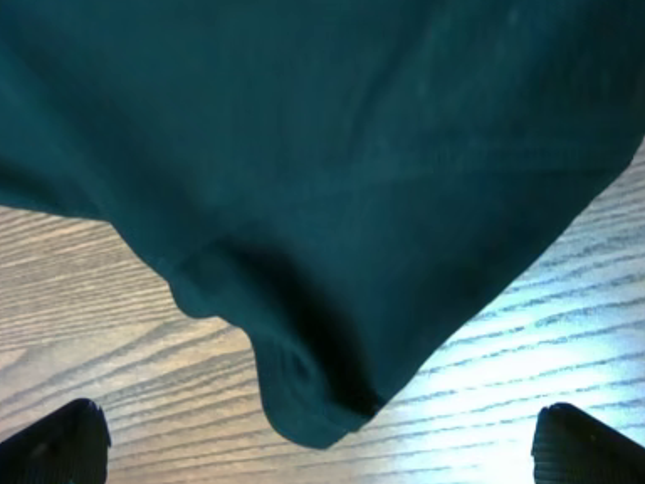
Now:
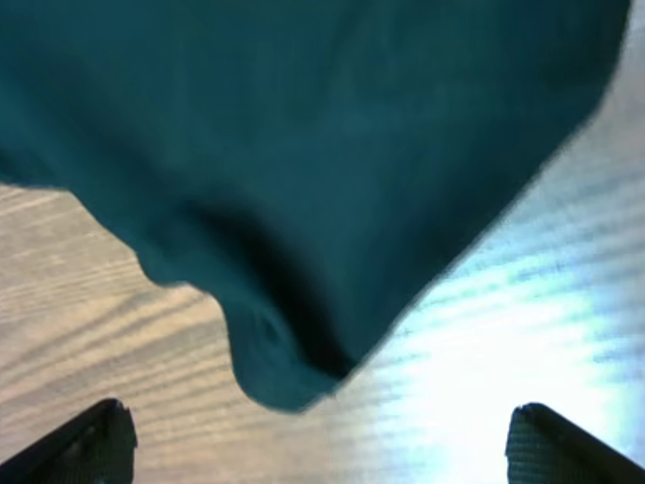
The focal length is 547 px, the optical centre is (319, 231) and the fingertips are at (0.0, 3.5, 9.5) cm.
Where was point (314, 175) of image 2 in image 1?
[347, 217]
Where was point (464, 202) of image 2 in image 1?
[492, 246]
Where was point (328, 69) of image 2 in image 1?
[364, 118]
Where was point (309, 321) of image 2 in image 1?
[338, 359]
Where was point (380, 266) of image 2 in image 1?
[408, 306]
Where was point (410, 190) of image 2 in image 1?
[440, 234]
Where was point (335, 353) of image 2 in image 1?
[362, 391]
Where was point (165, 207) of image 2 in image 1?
[199, 242]
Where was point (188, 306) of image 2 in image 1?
[216, 336]
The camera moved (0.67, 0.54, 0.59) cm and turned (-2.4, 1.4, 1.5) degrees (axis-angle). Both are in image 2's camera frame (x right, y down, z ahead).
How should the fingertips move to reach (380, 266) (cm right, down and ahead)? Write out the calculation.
Match in image 1: (408, 306)
Lens distortion: small
Without the rotation = (408, 306) rotated by (2.4, -1.4, -1.5) degrees = (396, 280)
Shift in x = 396 − 380 = 16 px
Pixels from centre = 396 − 319 = 77 px
Depth = (focal length × move right − pixels from centre × move ahead) / shift = (547 × 0.67 − 77 × 0.59) / 16 = (366.49 − 45.43) / 16 = 321.06 / 16 = 20.1 cm
Right of the camera = (x − centre x) × depth / focal length = (380 − 319) × 20.1 / 547 = 2.2 cm
Down from the camera = (y − centre y) × depth / focal length = (266 − 231) × 20.1 / 547 = 1.3 cm
Offset = (right, down, depth) − fingertips = (2.2, 1.3, 20.1) − (0.0, 3.5, 9.5) = (2.2, -2.2, 10.6) cm
Between the fingers? no
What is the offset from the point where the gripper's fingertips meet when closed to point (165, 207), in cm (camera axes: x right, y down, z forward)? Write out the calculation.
Match in image 1: (199, 242)
Lens distortion: small
Without the rotation = (199, 242) rotated by (2.4, -1.4, -1.5) degrees = (185, 222)
Shift in x = 185 − 165 = 20 px
Pixels from centre = 185 − 319 = -134 px
Depth = (focal length × move right − pixels from centre × move ahead) / shift = (547 × 0.67 − (-134) × 0.59) / 20 = (366.49 − (-79.06)) / 20 = 445.55 / 20 = 22.3 cm
Right of the camera = (x − centre x) × depth / focal length = (165 − 319) × 22.3 / 547 = -6.3 cm
Down from the camera = (y − centre y) × depth / focal length = (207 − 231) × 22.3 / 547 = -1.0 cm
Offset = (right, down, depth) − fingertips = (-6.3, -1.0, 22.3) − (0.0, 3.5, 9.5) = (-6.3, -4.5, 12.8) cm
Between the fingers? no
